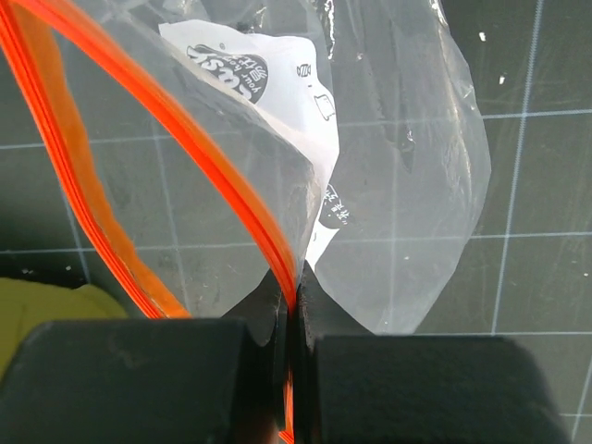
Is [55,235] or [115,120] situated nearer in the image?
[115,120]

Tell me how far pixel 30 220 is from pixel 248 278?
0.753 feet

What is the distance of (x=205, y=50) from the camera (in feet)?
0.889

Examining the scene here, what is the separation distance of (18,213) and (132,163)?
0.139 m

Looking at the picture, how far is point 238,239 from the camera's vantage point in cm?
35.6

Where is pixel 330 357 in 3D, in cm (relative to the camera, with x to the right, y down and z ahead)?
(0.3, 1.3, 3.5)

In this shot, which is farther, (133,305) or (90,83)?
(133,305)

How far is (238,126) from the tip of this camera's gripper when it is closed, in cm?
16.9

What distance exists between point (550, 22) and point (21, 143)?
466mm

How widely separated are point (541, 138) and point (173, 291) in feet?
1.229

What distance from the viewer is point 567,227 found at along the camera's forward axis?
12.89 inches

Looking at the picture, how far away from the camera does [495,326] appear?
0.368 meters

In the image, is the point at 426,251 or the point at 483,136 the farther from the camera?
the point at 426,251

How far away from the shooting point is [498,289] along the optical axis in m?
0.354

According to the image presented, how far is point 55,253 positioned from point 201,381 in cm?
42.4

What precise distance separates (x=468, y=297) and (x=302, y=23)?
11.54 inches

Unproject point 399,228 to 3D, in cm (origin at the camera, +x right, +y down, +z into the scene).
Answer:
(9.3, 0.6, 33.1)

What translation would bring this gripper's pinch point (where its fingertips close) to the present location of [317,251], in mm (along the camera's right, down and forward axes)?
(21, 9, 183)

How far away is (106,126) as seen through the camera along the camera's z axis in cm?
32.8

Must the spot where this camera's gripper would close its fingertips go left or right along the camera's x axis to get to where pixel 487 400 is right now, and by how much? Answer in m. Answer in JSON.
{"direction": "right", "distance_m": 0.019}

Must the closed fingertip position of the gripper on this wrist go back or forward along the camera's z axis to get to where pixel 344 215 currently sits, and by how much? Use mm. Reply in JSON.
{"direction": "forward", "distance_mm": 171}

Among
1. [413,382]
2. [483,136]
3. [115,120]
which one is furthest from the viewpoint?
[115,120]

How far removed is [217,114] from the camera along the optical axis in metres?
0.279

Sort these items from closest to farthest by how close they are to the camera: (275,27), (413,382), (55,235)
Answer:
(413,382) → (275,27) → (55,235)

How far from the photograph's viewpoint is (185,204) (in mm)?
348

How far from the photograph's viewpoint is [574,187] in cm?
31.5

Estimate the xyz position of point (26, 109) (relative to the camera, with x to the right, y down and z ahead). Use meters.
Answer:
(-0.248, -0.102, 0.327)
